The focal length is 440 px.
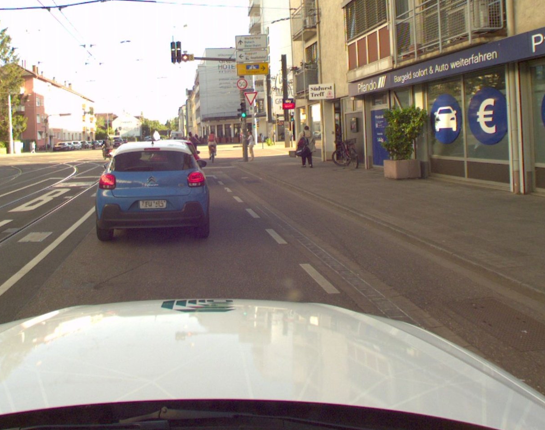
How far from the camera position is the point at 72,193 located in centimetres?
1157

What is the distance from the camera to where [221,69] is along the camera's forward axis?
7068 centimetres

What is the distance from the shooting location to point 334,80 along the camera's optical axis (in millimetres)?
17452

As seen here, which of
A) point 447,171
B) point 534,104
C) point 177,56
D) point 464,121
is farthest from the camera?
point 177,56

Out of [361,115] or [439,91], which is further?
[361,115]

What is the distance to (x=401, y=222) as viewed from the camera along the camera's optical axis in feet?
23.7

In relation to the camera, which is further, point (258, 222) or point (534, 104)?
point (534, 104)

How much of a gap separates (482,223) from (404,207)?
159cm

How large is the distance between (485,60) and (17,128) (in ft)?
224

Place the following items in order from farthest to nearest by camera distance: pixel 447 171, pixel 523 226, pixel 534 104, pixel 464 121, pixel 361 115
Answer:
1. pixel 361 115
2. pixel 447 171
3. pixel 464 121
4. pixel 534 104
5. pixel 523 226

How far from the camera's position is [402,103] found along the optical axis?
13.2 metres

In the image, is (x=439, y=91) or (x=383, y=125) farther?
(x=383, y=125)

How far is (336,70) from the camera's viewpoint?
56.8ft

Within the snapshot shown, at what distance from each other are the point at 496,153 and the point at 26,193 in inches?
463

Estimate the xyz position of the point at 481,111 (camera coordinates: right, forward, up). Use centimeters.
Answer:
(438, 1014, 226)

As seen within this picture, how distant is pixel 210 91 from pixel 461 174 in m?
64.5

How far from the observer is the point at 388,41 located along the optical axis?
39.6 feet

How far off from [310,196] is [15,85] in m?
56.6

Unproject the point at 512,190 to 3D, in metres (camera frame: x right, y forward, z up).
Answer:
(4.47, 9.44, 0.56)

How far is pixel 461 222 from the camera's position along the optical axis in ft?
23.2

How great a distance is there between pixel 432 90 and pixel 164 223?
8.76 m

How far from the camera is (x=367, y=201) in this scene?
9081 mm

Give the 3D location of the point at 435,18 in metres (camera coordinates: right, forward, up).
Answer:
(3.67, 10.24, 4.46)
